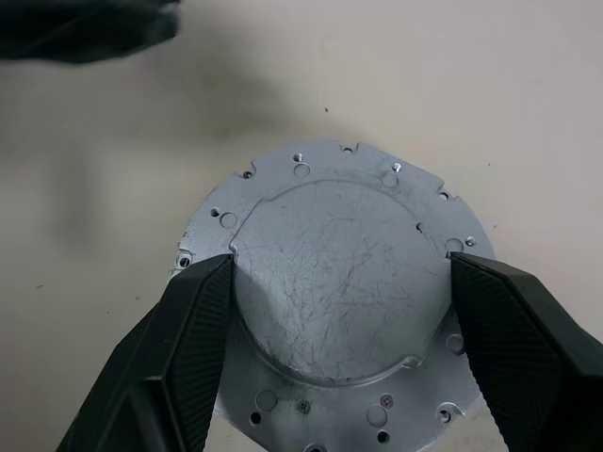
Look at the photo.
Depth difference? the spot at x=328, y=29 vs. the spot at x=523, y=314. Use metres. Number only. 0.107
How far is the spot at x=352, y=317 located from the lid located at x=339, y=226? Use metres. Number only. 0.024
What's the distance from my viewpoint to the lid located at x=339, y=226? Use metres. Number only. 0.098
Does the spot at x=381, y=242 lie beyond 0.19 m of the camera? no
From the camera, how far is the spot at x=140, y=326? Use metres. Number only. 0.065
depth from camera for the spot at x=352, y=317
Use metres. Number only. 0.090
